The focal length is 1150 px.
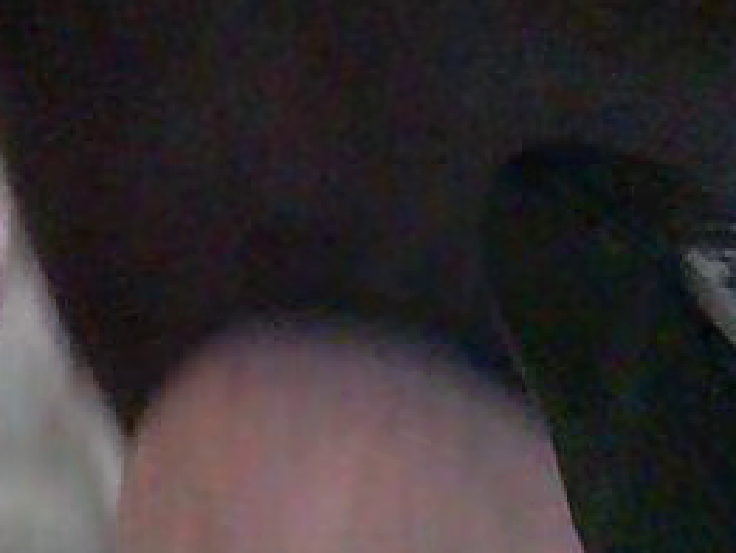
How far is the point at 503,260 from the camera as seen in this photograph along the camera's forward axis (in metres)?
0.106

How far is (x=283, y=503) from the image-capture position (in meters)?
0.294

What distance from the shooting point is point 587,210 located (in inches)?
3.46

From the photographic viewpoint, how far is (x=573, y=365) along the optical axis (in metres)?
0.093

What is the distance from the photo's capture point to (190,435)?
1.001ft

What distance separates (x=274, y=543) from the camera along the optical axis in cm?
29.4

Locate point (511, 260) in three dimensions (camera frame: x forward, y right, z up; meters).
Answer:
(0.104, 0.012, 0.002)

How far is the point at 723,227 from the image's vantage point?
8.1 cm

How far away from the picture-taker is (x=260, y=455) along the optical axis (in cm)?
29.8

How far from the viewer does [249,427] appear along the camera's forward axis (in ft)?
0.987

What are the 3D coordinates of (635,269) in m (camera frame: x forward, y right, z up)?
(0.080, 0.017, 0.001)
